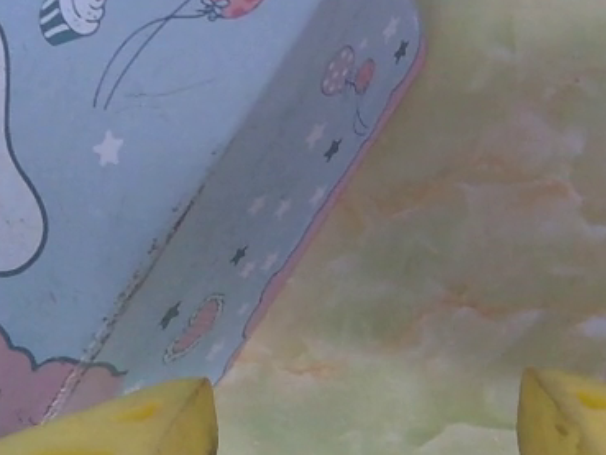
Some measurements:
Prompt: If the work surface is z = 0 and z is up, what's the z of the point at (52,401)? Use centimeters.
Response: 7.4 cm

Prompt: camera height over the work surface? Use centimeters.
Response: 17.0 cm

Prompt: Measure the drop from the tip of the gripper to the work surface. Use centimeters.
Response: 7.4 cm

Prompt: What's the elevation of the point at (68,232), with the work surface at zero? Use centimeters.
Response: 7.4 cm

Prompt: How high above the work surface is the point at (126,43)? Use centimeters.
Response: 7.5 cm

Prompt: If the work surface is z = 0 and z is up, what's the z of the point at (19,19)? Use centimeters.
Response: 7.5 cm

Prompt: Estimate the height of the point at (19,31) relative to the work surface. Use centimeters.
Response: 7.4 cm

